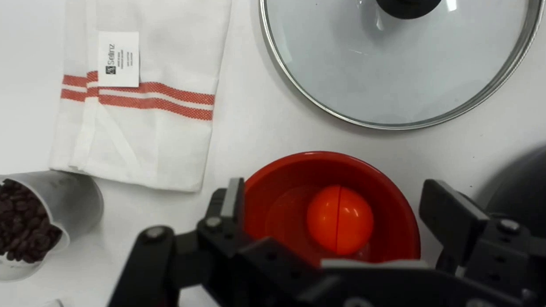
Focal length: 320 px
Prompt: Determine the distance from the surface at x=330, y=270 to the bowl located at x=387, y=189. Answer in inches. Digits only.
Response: 7.0

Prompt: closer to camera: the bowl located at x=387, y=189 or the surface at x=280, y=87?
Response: bowl located at x=387, y=189

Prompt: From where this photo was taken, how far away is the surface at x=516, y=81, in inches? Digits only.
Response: 11.8

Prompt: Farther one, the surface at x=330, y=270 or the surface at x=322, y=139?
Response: surface at x=322, y=139

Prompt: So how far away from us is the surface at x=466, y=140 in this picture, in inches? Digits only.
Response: 12.0

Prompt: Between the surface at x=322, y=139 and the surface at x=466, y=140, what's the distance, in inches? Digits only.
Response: 5.3

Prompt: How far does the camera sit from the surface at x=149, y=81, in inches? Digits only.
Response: 11.6

